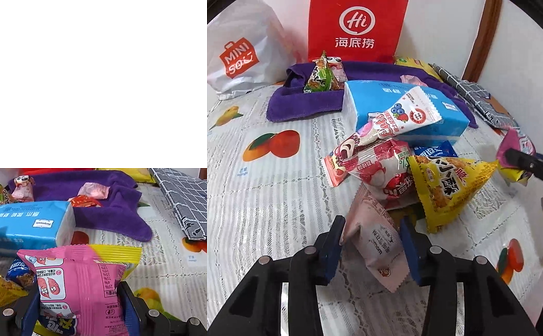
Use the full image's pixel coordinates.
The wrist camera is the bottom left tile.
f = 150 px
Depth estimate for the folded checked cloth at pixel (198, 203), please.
29.9 cm
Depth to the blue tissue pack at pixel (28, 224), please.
17.6 cm
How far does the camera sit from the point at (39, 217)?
18.3 cm
